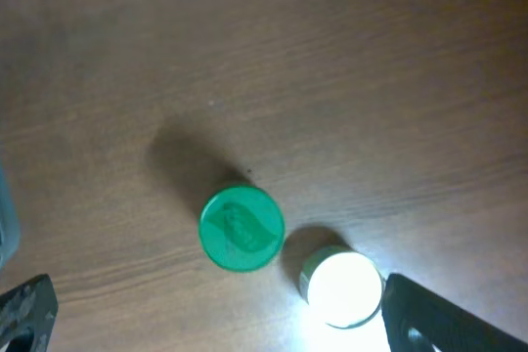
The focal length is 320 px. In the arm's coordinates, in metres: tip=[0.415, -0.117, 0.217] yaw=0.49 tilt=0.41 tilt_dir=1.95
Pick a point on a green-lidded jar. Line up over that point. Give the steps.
Green-lidded jar: at (242, 221)
Where the gripper would land: (212, 217)
Gap right in the image ≈ 0.022 m
Gap up in the image ≈ -0.003 m
Image right, in the arm's axes = (cos(yaw), sin(yaw)) = (cos(0.49), sin(0.49)) = (0.882, 0.471)
Image up, in the arm's axes = (-sin(yaw), cos(yaw)) = (-0.471, 0.882)
Move = gap right × image right + gap up × image up = 0.022 × (0.882, 0.471) + (-0.003) × (-0.471, 0.882) = (0.021, 0.008) m
Goal = tip + move = (0.415, -0.117) + (0.021, 0.008) = (0.436, -0.109) m
Length of the move = √(0.021² + 0.008²) = 0.022 m
Lined up before the move (within 0.02 m)? 0.022 ≥ 0.02, so no
